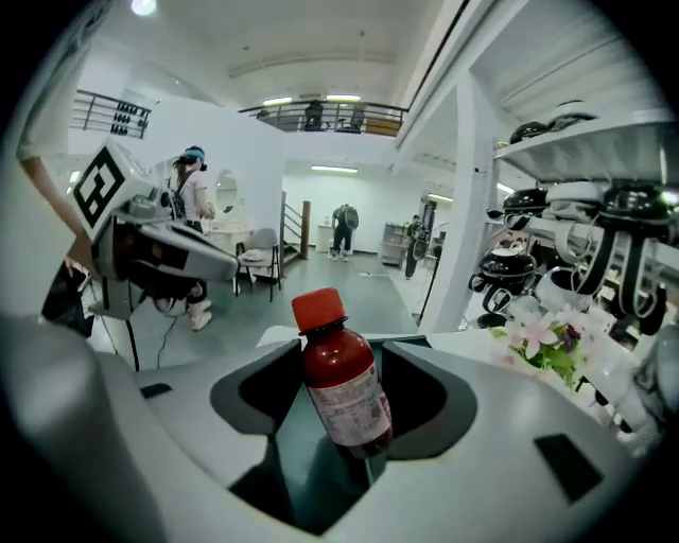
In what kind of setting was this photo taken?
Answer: A large indoor workspace with white walls
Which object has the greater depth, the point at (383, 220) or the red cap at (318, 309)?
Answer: The point at (383, 220).
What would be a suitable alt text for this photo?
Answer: A robotic gripper holds a small red bottle in a bright indoor workspace with people in the background.
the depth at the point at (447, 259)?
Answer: 1.09 metres.
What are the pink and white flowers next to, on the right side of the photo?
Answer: Shelves of headset-like gear
